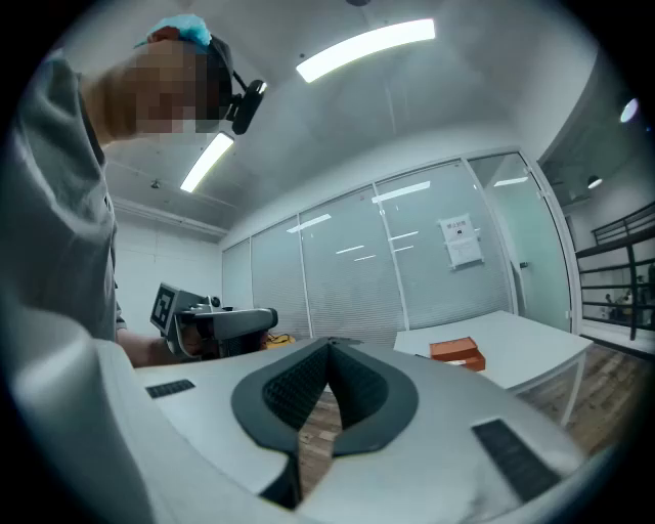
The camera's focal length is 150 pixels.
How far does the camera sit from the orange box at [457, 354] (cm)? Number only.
56
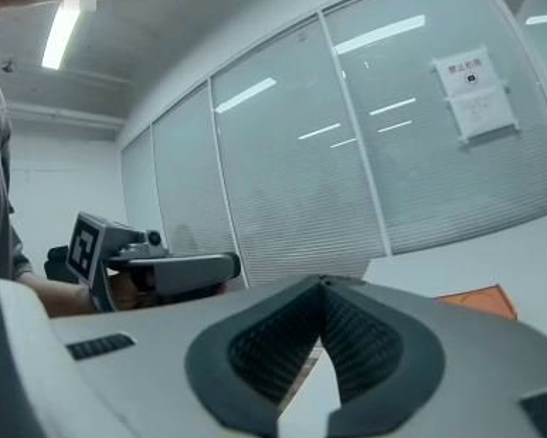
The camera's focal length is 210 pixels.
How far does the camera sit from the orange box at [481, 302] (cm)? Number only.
37
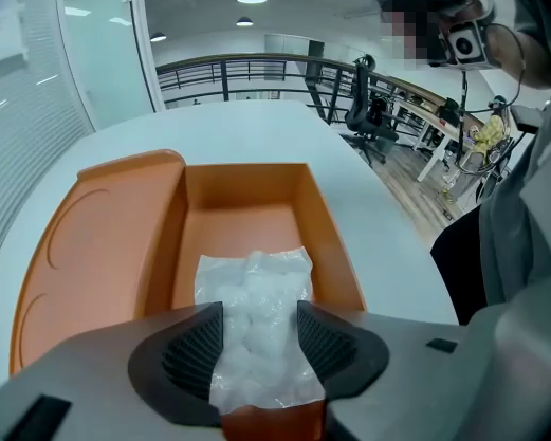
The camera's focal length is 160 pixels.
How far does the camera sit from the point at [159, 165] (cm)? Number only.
13
